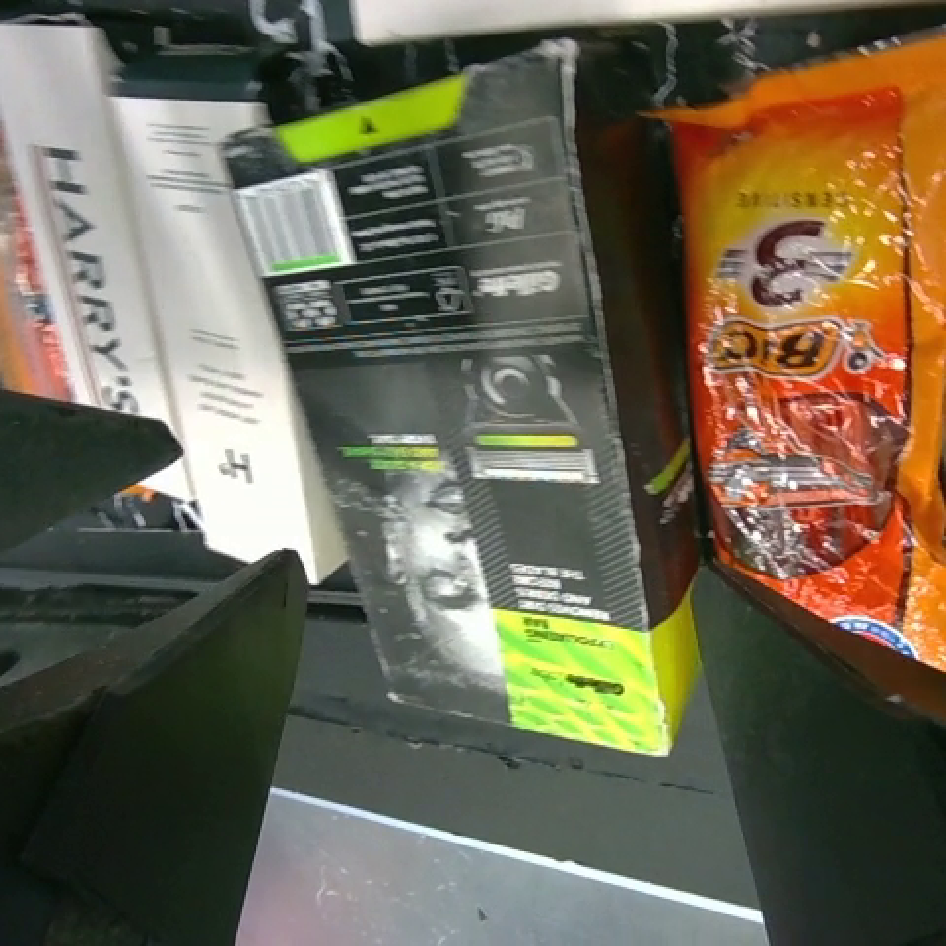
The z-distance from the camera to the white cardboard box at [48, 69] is 23.5 cm.
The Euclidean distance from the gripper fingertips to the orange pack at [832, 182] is 10.6 cm.
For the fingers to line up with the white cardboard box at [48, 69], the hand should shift 13.7 cm left.
